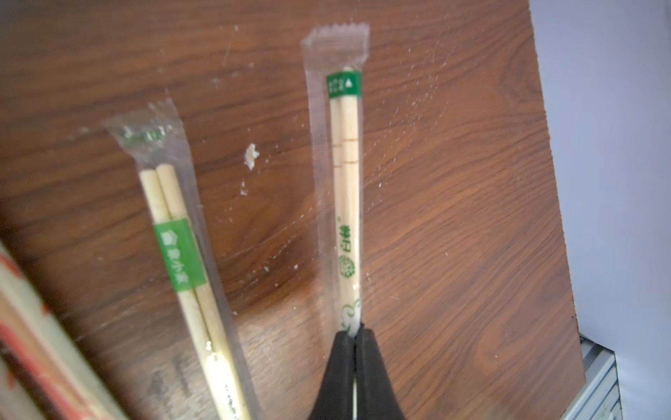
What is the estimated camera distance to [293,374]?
0.126 m

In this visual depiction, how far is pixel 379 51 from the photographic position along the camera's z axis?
13.8 centimetres

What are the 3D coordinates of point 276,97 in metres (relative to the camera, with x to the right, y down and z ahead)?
(-0.032, -0.052, 0.114)

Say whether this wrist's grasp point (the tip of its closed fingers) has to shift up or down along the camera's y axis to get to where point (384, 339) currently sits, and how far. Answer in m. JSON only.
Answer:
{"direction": "down", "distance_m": 0.024}

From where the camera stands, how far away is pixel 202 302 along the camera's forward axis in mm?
105

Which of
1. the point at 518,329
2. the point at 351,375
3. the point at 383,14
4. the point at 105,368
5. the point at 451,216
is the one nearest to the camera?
the point at 351,375

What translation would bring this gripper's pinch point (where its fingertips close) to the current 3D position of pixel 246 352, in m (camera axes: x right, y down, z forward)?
(-0.052, 0.013, 0.021)

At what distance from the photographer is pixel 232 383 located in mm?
111

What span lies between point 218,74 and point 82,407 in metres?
0.132

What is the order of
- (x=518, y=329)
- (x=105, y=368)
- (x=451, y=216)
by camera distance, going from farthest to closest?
(x=518, y=329), (x=451, y=216), (x=105, y=368)

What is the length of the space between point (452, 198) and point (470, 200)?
1.9cm

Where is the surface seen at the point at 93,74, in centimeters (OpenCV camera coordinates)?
(-9.2, -4.8, 8.7)

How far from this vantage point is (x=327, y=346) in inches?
5.33

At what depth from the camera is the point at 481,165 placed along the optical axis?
0.590ft

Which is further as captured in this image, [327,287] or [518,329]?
[518,329]

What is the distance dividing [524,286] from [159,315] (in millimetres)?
265

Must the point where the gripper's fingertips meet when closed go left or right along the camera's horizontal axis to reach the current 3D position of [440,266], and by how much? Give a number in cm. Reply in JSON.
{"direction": "right", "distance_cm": 6.4}

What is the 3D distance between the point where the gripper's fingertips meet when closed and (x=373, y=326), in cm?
5.6

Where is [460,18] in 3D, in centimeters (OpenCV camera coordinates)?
(8.3, -12.7, 16.5)

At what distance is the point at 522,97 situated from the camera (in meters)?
0.196

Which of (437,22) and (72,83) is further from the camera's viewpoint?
(437,22)

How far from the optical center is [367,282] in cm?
14.2

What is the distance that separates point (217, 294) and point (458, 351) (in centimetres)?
17.3

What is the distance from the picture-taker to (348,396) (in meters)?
0.063

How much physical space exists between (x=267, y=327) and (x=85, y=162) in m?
0.097

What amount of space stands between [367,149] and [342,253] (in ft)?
0.225

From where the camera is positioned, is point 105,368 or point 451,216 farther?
point 451,216
